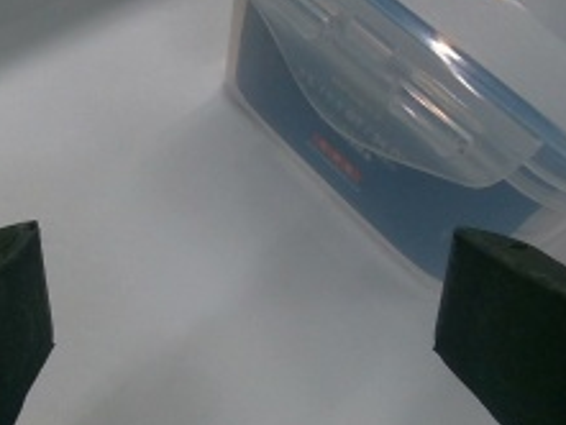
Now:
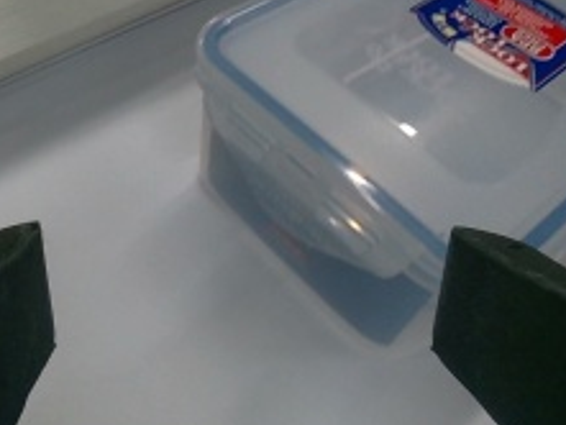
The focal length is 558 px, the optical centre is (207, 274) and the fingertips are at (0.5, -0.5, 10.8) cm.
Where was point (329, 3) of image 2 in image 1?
out of view
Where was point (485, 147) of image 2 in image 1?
out of view
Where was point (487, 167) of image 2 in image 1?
out of view
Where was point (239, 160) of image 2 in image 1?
[284, 43]
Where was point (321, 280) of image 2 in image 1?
[377, 204]
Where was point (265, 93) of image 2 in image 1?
out of view
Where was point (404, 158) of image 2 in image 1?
[509, 28]
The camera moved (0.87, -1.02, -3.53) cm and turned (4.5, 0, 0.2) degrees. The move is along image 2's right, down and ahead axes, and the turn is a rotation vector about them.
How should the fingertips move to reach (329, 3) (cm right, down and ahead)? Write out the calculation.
Match in image 1: out of view, so can't triangulate
Depth by eye ≈ 18.9 cm
Right of the camera = (x − centre x) × depth / focal length = (329 − 207) × 18.9 / 558 = 4.1 cm
Down from the camera = (y − centre y) × depth / focal length = (3 − 274) × 18.9 / 558 = -9.2 cm
From the fingertips = (right, down, depth) − fingertips = (4.1, -9.2, 18.9) − (0.5, -0.5, 10.8) = (3.6, -8.7, 8.1) cm
If I closed now, would that point be between the fingertips? no
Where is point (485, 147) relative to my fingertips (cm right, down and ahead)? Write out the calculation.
Match in image 1: out of view, so can't triangulate
Depth by eye ≈ 15.9 cm
Right of the camera = (x − centre x) × depth / focal length = (485 − 207) × 15.9 / 558 = 7.9 cm
Down from the camera = (y − centre y) × depth / focal length = (147 − 274) × 15.9 / 558 = -3.6 cm
From the fingertips = (right, down, depth) − fingertips = (7.9, -3.6, 15.9) − (0.5, -0.5, 10.8) = (7.4, -3.1, 5.1) cm
If I closed now, would that point be between the fingertips? no
